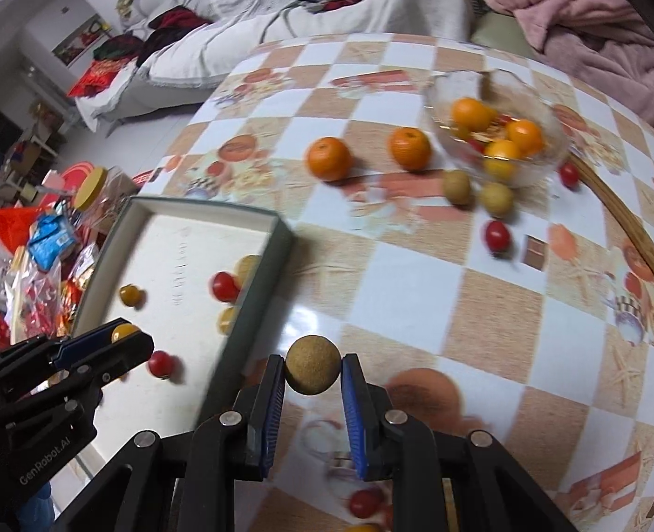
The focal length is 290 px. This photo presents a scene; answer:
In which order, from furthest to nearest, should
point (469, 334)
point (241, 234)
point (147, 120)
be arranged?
point (147, 120) > point (241, 234) > point (469, 334)

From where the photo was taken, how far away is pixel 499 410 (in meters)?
0.14

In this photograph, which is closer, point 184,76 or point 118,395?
point 118,395

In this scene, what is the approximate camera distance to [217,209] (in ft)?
0.74

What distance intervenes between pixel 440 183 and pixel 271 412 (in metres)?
0.21

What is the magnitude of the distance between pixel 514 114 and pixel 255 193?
27.0 centimetres

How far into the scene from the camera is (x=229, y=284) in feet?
0.65

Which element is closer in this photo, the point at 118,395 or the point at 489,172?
the point at 489,172

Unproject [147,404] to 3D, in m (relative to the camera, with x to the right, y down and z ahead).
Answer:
(-0.157, 0.119, 0.193)

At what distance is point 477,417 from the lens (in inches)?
5.60

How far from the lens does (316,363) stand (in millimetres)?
108

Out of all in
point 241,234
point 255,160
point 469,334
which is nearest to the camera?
point 469,334

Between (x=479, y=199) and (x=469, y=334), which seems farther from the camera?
(x=479, y=199)

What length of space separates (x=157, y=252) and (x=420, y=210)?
9.85 inches

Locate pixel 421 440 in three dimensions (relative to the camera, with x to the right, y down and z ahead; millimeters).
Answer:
(26, 45, 62)

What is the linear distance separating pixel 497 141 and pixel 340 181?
137mm

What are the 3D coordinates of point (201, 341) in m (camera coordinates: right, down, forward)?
(-0.099, 0.058, 0.204)

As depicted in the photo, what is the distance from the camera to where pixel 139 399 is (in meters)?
0.20

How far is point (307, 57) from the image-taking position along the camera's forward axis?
345 mm

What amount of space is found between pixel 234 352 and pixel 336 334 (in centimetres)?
6.9

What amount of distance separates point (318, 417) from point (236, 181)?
0.748 ft

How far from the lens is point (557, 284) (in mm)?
158

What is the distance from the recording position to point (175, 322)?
21.7cm
